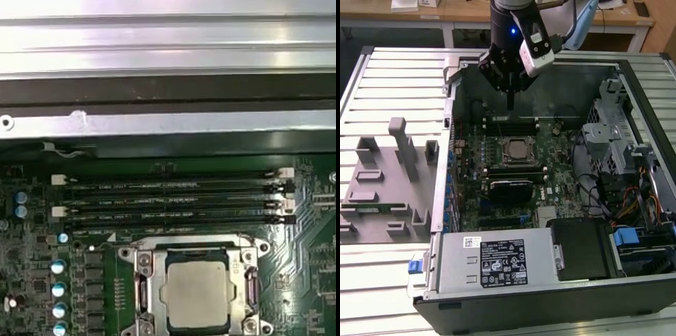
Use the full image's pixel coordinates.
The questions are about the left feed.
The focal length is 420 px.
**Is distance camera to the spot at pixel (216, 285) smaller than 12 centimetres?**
no

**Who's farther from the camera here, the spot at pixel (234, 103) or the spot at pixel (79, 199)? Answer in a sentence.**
Comparing how far the spot at pixel (234, 103) and the spot at pixel (79, 199) are from the camera, the farther is the spot at pixel (79, 199).

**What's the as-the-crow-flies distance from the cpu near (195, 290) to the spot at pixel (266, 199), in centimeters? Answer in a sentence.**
In the real scene, the cpu near (195, 290) and the spot at pixel (266, 199) are separated by 7.7 centimetres, point to point.

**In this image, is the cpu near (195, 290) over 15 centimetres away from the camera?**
yes

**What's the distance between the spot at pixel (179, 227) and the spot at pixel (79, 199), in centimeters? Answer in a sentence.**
Measured in 3D, the distance from the spot at pixel (179, 227) to the spot at pixel (79, 199) is 7.0 centimetres.

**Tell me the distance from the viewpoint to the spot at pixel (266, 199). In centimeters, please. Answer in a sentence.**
The spot at pixel (266, 199) lies at roughly 28.3 centimetres from the camera.

